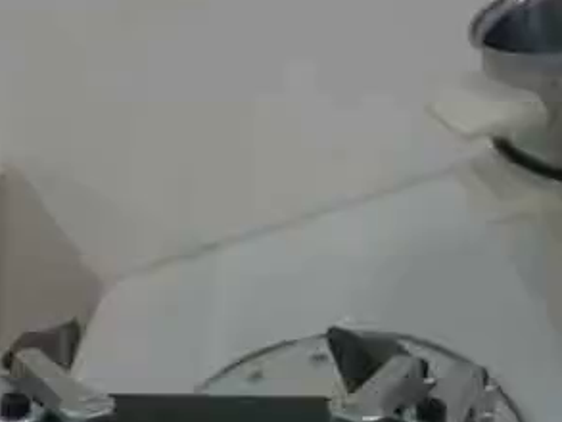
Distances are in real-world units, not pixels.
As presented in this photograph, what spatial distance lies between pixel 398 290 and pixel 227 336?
16.5 centimetres

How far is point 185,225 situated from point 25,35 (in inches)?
11.77

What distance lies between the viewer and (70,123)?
0.731m

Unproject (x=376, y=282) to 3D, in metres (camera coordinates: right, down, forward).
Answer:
(0.087, 0.067, 0.626)

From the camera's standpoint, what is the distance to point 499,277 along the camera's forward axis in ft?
1.888

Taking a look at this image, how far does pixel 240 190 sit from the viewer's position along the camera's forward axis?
0.775 m

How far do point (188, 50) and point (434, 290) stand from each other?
1.187 feet

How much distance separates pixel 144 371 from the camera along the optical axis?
2.020 ft

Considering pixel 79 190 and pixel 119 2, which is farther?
pixel 79 190

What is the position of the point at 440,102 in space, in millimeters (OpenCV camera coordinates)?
(99, -70, 422)

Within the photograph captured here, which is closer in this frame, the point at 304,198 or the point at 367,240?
the point at 367,240

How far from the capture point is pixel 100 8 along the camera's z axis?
67.6 cm

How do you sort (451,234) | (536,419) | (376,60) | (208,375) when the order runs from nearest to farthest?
(536,419) → (208,375) → (451,234) → (376,60)

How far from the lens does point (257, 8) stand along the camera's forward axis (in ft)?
2.250

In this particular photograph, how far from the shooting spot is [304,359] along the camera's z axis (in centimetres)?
54.9

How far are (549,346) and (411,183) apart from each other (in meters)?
0.317

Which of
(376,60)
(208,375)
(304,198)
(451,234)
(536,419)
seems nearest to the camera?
(536,419)

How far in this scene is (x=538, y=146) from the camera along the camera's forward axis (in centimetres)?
39.7

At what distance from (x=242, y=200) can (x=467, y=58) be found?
0.297m

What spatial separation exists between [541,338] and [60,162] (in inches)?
21.45

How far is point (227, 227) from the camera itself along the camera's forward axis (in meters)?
0.794

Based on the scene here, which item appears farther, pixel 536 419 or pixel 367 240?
pixel 367 240

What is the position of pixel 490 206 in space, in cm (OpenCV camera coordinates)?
(13.0, -0.4, 42.9)
